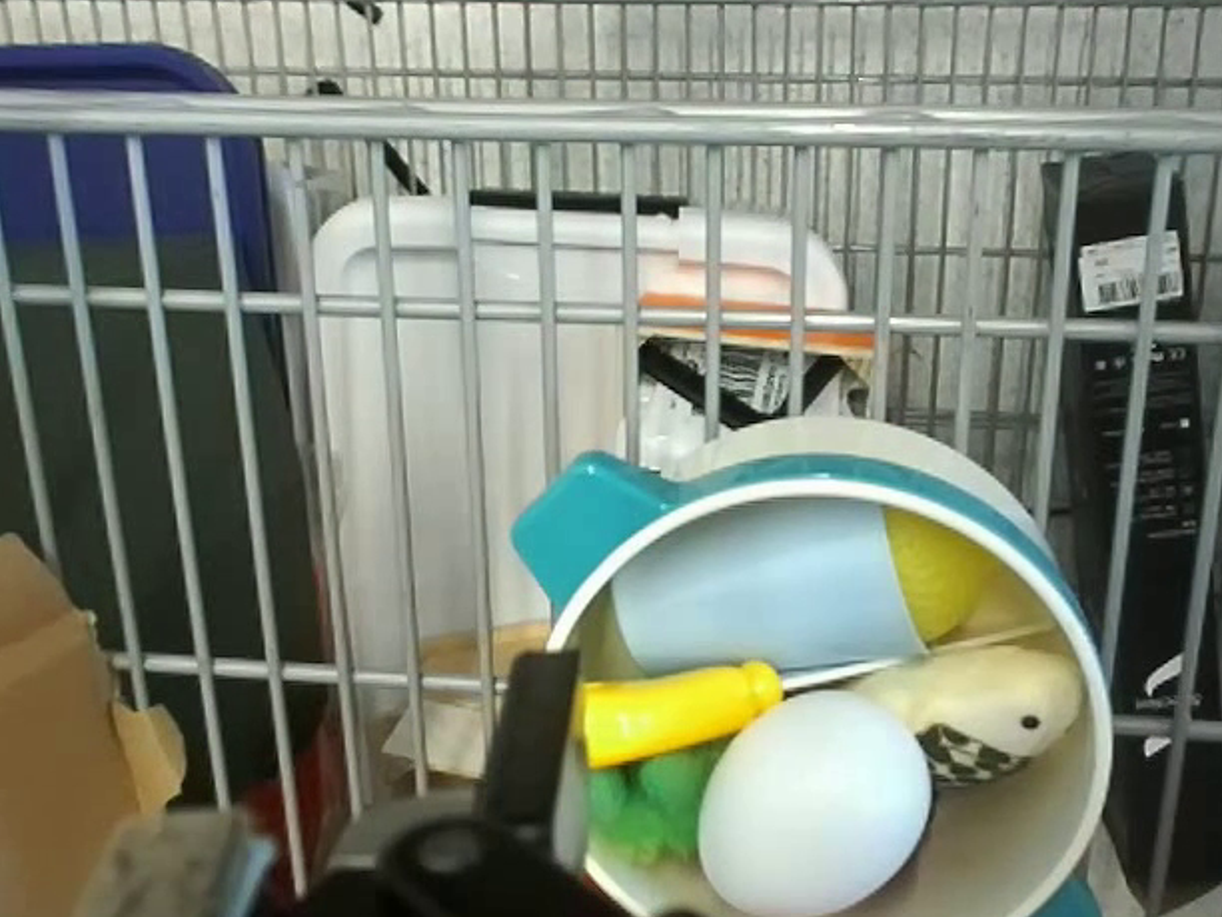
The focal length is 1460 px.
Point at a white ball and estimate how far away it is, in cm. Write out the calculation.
Pixel: (819, 782)
Edge pixels: (713, 884), (907, 734)
Size in pixels = √((907 − 713)² + (884 − 734)²) = 245 px
Physical size ≈ 5.3 cm
Depth = focal length × physical size / size in pixels = 1460 × 5.3 / 245 = 31.6 cm
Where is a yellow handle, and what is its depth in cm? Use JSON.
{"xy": [669, 712], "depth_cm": 31.1}
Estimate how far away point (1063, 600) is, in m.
0.30
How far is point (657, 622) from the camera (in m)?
0.33
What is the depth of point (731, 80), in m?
0.98
